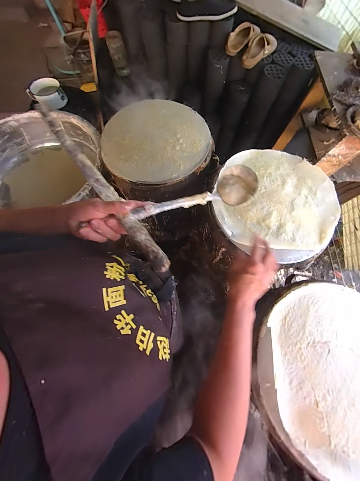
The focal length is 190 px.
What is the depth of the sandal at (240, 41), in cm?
87.8
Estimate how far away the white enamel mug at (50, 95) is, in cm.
102.5
